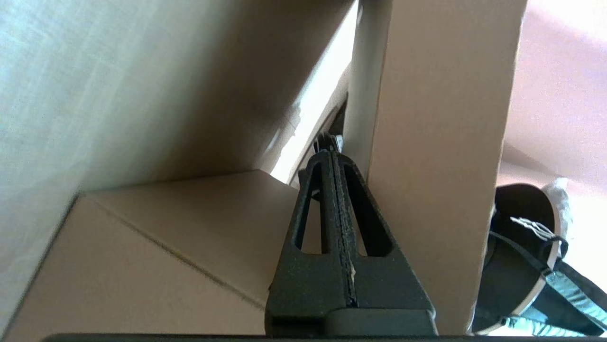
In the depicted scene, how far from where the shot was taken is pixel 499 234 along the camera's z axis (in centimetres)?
81.2

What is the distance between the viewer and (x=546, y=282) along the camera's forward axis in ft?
2.408

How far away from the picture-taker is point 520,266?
0.768 m

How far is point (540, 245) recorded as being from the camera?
0.752 meters

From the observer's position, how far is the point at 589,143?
26.58 inches

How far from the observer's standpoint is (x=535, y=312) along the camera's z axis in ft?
2.509
